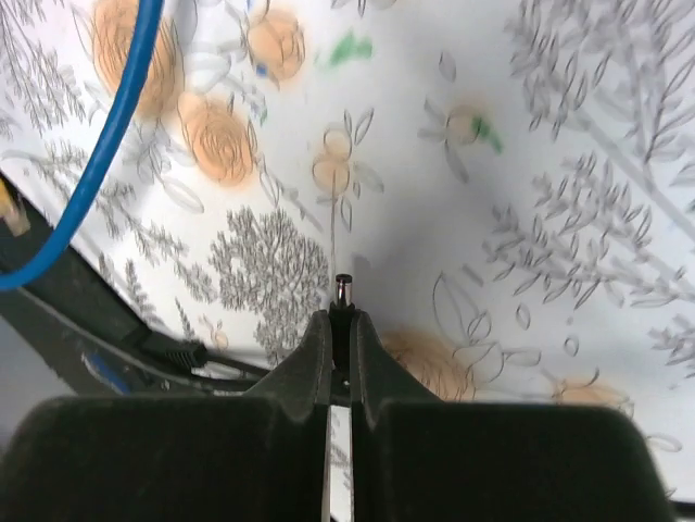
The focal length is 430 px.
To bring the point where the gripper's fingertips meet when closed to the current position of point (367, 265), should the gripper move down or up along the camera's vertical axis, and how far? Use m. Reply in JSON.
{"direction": "up", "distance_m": 0.019}

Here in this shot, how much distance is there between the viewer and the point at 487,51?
0.098 m

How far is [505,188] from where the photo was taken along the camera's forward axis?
0.110 m

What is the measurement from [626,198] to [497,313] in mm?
46

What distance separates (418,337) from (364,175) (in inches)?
2.25

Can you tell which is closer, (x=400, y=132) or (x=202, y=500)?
(x=202, y=500)

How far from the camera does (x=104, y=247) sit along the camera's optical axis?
0.201m

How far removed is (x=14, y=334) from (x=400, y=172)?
0.310 m

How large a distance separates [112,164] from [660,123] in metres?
0.182

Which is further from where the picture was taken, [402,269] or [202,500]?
[402,269]

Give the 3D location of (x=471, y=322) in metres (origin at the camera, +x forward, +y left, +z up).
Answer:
(0.133, -0.039, -0.018)

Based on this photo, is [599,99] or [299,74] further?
[299,74]

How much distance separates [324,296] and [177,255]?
7.0cm

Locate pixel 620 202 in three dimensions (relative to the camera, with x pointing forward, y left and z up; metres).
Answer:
(0.100, -0.065, 0.015)

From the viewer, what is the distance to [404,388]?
0.269 ft

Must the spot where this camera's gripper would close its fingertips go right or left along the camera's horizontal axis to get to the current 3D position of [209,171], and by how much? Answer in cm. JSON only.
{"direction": "left", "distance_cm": 4.8}

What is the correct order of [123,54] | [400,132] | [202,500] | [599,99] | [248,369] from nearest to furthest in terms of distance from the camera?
[202,500]
[599,99]
[400,132]
[123,54]
[248,369]

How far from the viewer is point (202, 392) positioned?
0.215 meters

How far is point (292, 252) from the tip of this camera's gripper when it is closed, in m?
0.030

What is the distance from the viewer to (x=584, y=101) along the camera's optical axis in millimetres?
94

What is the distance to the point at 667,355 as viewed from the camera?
11.1cm

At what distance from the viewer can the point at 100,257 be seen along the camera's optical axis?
0.674 feet

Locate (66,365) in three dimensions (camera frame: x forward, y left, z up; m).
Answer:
(0.279, 0.186, -0.066)

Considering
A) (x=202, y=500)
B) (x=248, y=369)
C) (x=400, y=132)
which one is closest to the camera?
(x=202, y=500)

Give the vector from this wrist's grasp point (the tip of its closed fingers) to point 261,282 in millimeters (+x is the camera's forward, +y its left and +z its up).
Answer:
(16, 32, 13)

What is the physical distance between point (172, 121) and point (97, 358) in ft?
0.576

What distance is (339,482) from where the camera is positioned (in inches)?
4.00
